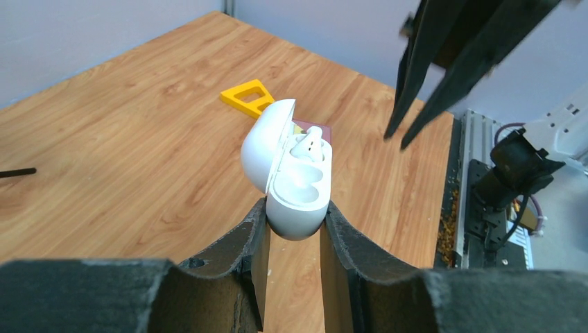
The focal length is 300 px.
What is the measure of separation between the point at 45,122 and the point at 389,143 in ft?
1.994

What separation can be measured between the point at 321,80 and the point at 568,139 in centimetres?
47.6

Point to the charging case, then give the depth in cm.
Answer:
(288,173), 11.5 cm

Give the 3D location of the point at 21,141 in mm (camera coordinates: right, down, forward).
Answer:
(-410, -40, 438)

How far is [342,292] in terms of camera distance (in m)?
0.078

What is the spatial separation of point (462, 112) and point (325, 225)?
814mm

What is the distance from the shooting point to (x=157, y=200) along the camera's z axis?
425 mm

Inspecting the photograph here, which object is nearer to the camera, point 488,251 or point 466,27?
point 466,27

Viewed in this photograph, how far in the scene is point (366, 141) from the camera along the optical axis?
60.8cm

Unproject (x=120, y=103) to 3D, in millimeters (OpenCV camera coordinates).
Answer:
(-319, -118, 531)

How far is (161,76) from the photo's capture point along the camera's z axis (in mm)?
604

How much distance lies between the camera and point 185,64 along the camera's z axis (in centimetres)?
64.7

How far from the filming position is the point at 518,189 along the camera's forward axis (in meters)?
0.489

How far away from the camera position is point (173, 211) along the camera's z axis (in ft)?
1.374

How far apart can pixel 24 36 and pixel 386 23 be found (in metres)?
0.712

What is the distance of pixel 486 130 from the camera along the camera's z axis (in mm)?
735

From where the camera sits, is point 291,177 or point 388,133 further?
point 388,133

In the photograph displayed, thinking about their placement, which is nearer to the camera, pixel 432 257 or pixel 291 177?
pixel 291 177
